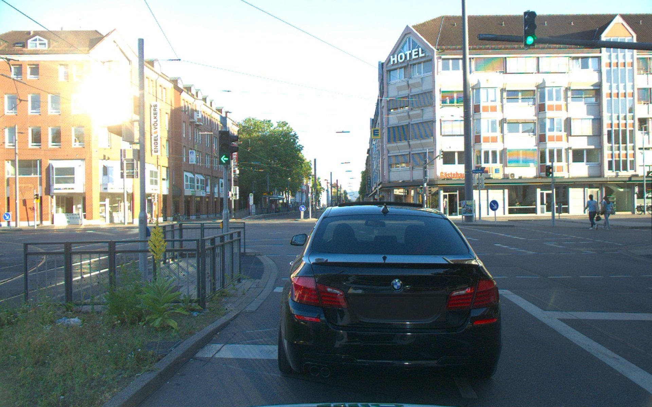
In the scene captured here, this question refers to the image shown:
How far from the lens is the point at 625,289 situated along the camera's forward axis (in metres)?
9.72

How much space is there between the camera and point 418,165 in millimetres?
57973

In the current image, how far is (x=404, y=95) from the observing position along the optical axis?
194 ft

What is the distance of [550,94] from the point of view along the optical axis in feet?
201

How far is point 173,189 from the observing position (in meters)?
71.3

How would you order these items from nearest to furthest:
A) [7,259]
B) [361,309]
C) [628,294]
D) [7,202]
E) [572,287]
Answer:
1. [361,309]
2. [628,294]
3. [572,287]
4. [7,259]
5. [7,202]

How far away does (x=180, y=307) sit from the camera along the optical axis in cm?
752

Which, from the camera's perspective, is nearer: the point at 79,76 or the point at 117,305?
the point at 117,305

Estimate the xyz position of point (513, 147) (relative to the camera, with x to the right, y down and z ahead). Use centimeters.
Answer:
(1879, -522, 5666)

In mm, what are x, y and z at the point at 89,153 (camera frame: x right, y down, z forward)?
(-24998, -4578, 56627)

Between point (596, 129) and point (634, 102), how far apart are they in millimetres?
4648

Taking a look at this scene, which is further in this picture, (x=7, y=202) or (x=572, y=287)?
(x=7, y=202)

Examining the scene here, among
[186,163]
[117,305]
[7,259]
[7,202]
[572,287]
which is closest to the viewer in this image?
[117,305]

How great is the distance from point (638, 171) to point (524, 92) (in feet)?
46.4

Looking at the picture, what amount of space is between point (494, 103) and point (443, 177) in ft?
29.8

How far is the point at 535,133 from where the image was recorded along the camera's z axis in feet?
187

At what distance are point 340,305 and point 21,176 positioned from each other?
202ft

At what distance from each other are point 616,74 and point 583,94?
4865mm

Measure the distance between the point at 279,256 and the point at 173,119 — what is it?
209ft

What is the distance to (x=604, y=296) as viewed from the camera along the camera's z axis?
8.97 m

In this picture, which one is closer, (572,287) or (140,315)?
(140,315)

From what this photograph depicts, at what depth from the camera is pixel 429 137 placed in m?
56.4

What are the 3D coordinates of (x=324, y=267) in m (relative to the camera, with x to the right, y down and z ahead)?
(-0.05, 0.45, 3.84)
